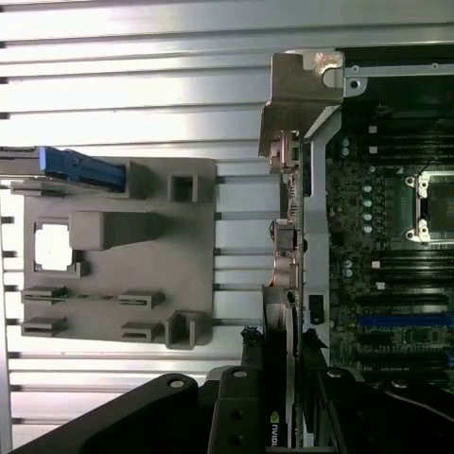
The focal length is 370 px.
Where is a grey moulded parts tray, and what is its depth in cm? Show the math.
Pixel: (118, 264)
Edges: (24, 250), (213, 254)
Size in the image = sqrt((213 - 24)^2 + (254 - 250)^2) = 189 px
True size ≈ 21.7 cm
Distance = focal length * true size / size in the image = 370 * 21.7 / 189 = 42.5 cm
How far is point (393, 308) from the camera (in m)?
0.389
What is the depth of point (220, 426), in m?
0.079
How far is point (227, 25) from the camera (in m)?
0.406
